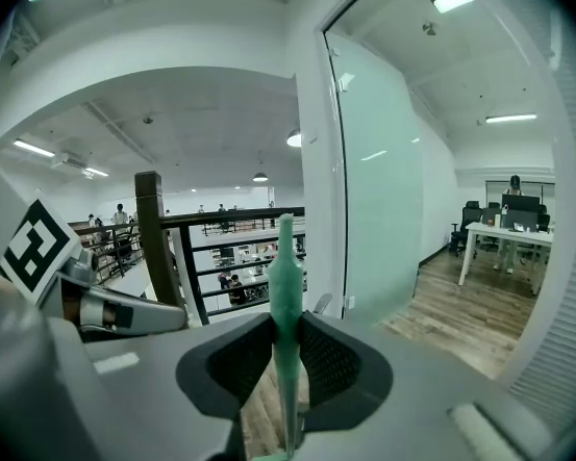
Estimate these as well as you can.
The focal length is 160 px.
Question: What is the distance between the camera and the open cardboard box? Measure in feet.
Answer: The camera can't see the open cardboard box from here.

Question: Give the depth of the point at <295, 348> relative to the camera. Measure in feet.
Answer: 0.3 ft from the camera.

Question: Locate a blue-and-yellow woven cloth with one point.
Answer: I can't answer that: there isn't a blue-and-yellow woven cloth in the photo.

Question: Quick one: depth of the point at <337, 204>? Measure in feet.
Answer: About 2.9 ft.

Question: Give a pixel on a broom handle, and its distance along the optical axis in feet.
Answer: <285, 321>, 0.3 ft

